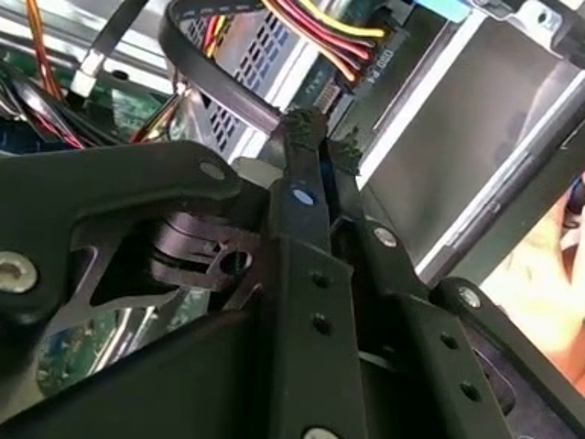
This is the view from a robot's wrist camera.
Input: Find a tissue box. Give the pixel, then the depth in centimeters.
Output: I'd need a view that shows the tissue box, and this one doesn't.
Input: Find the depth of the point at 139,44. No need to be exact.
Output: I'd say 31 centimetres.
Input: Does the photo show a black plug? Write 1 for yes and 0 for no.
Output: 1
